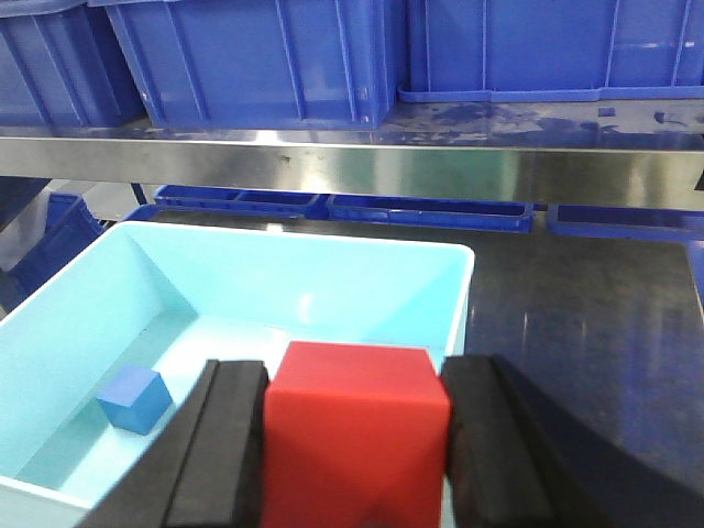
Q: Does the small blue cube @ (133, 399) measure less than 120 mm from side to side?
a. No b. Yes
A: b
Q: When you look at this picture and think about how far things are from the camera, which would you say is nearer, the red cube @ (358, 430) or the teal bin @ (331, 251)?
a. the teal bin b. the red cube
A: b
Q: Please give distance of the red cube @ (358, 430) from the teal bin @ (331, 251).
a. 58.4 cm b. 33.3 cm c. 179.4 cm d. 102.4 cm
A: b
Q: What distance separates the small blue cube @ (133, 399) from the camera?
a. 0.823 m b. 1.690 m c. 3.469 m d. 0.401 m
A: d
